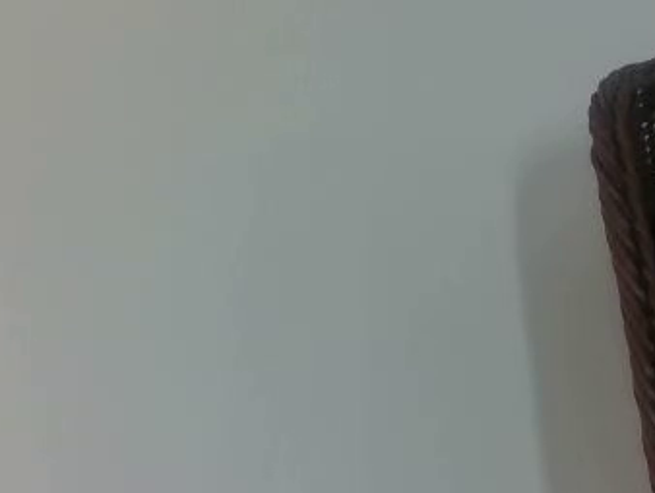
What's the camera depth reading for the point at (239, 210)? Give it in centimetres. A rough figure will do. Digits only. 57
If you measured straight from the point at (155, 313) to the point at (196, 394) with a ruler, what would you get? Give it in centimetres. A rough figure will do. Digits only. 5
Can you tell how far the point at (132, 164) is from the camera? Give it in centimetres. A rough figure will do. Digits only. 59
What is the distance between the camera and the point at (307, 134)? Give it in centimetres. A rough figure will do. Digits only. 60
Give the range difference of the point at (357, 92) relative to the point at (196, 394). Give it in centimetres. A rough figure will do. Digits only. 14
Checking: how far is the point at (155, 313) from my camera right now? Give it in centimetres. A rough figure will do. Digits only. 52
